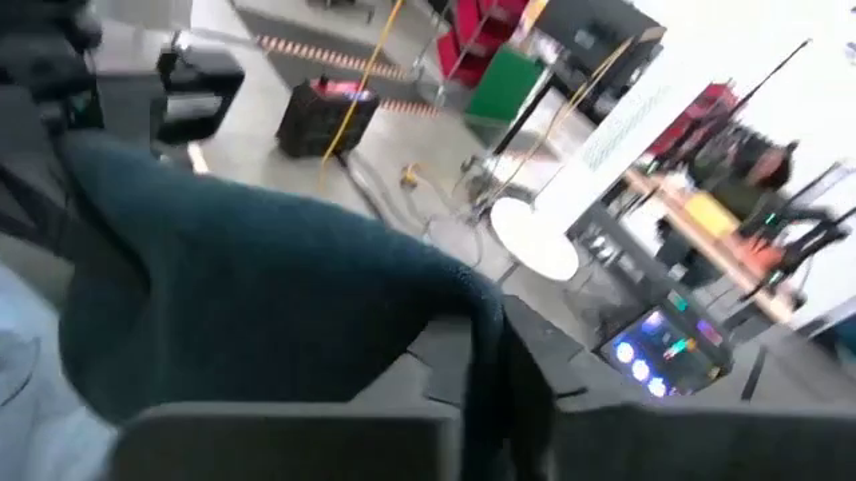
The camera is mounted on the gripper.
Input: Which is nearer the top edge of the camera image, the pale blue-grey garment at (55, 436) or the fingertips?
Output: The fingertips.
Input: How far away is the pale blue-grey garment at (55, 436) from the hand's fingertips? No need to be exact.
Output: Approximately 33 cm.
